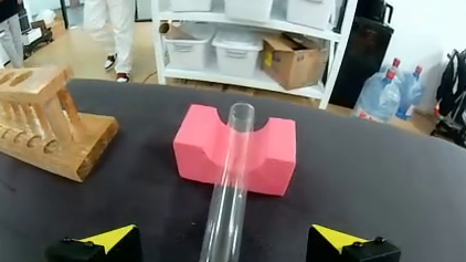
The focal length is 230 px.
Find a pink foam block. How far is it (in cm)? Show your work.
Location: (267, 160)
Endpoints: (173, 139), (295, 160)
Size in the image = sqrt((295 - 173)**2 + (160 - 139)**2) = 124 px
Actual size ~ 7.9 cm
Distance from the camera = focal length * actual size / size in the image = 230 * 7.9 / 124 = 14.7 cm
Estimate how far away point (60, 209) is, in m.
0.14
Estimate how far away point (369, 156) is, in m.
0.20
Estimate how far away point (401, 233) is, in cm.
14.4
